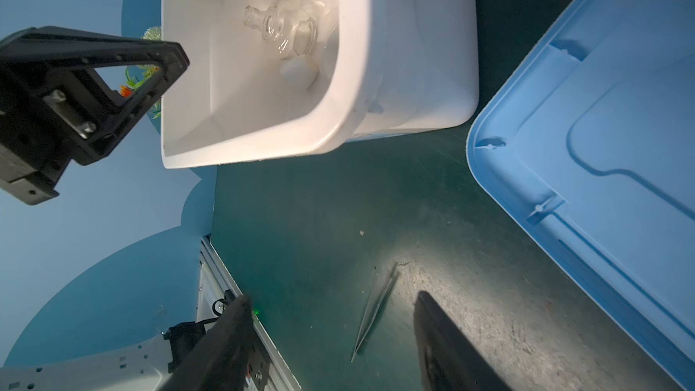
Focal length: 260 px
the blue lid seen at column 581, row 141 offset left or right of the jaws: right 16.1 cm
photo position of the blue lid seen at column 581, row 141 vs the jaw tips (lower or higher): higher
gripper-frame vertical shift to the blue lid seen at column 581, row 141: up 2.3 cm
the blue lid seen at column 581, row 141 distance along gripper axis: 8.7 cm
